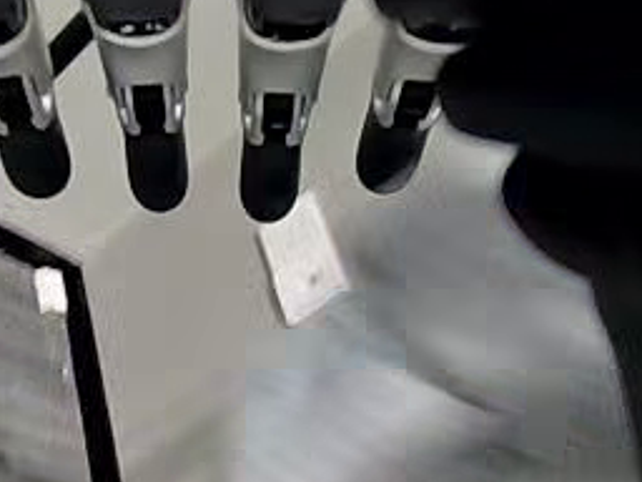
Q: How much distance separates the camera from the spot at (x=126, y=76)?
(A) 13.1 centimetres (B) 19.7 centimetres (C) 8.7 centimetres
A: (A) 13.1 centimetres
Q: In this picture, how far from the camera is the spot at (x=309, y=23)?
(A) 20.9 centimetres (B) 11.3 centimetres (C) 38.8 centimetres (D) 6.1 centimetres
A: (B) 11.3 centimetres
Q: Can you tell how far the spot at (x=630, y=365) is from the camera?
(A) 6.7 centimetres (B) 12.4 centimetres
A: (A) 6.7 centimetres
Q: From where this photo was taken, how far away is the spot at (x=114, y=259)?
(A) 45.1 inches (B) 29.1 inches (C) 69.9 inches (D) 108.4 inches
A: (A) 45.1 inches
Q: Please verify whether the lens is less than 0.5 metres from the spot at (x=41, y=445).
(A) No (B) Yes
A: (A) No
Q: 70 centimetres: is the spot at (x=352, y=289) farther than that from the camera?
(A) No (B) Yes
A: (B) Yes
